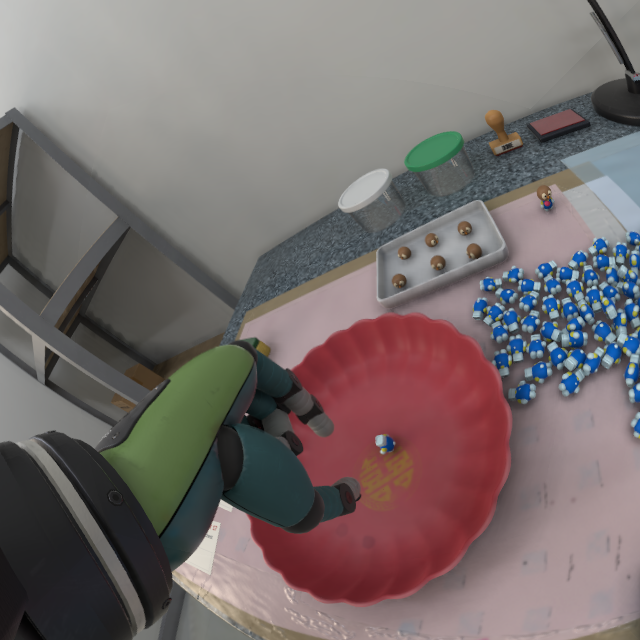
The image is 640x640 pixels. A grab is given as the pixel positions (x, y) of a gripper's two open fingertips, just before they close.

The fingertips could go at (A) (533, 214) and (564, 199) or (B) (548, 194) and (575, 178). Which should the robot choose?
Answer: A

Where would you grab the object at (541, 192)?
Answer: [[534, 197], [563, 214]]

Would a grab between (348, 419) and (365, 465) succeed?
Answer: No

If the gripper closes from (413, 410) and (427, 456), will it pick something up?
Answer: No

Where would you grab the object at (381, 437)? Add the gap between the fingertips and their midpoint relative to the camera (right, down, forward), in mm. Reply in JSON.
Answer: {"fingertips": [[373, 450], [407, 440]], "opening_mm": 31, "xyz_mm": [56, 101, 232]}

